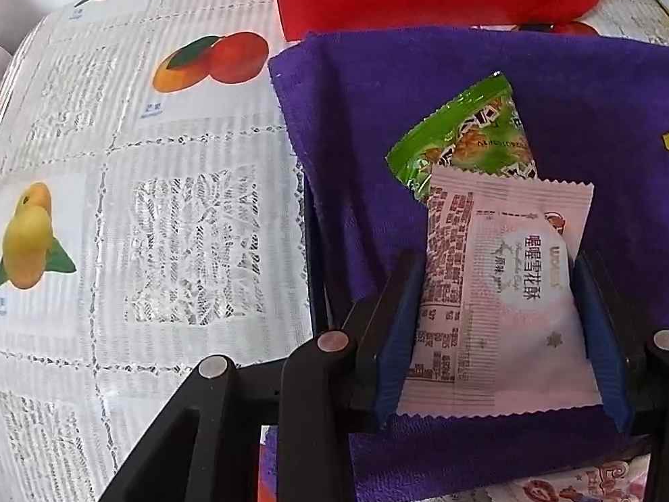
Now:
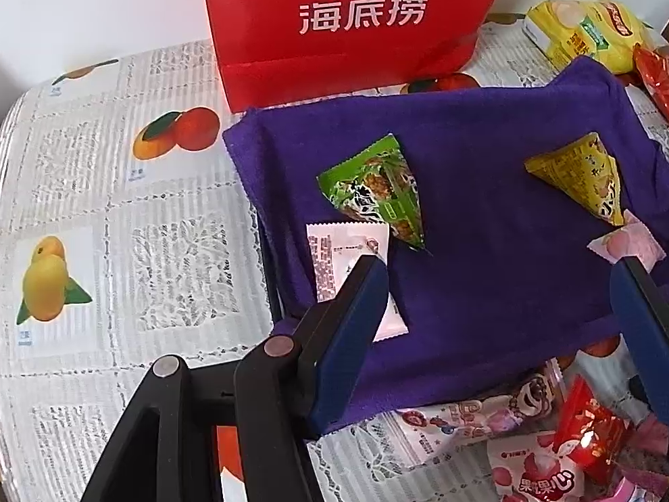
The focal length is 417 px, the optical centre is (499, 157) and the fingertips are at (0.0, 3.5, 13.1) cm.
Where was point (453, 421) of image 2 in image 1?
[590, 491]
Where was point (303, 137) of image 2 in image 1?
[380, 74]
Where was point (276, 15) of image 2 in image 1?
out of view
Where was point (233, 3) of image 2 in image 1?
out of view
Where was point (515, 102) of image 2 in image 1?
[654, 61]
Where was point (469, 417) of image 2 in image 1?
[610, 484]
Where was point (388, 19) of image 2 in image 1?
out of view
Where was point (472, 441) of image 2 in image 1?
out of view
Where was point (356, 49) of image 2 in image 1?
out of view
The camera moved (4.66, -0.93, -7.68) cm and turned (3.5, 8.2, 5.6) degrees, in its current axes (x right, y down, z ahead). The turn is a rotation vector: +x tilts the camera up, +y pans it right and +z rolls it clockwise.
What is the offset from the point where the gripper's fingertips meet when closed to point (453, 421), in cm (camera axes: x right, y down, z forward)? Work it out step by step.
Same point in image 1: (590, 491)
Lens distortion: too large to triangulate
Depth ≈ 18.8 cm
Right of the camera ≈ -2.4 cm
Down from the camera ≈ 13.9 cm
From the fingertips = (right, down, depth) − fingertips = (-2.4, 13.9, 18.8) − (0.0, 3.5, 13.1) = (-2.4, 10.4, 5.7) cm
Between the fingers? no
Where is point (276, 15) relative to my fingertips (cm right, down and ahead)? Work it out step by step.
Same point in image 1: out of view, so can't triangulate
Depth ≈ 24.1 cm
Right of the camera ≈ -15.1 cm
Down from the camera ≈ -9.6 cm
From the fingertips = (right, down, depth) − fingertips = (-15.1, -9.6, 24.1) − (0.0, 3.5, 13.1) = (-15.1, -13.1, 11.0) cm
Between the fingers? no
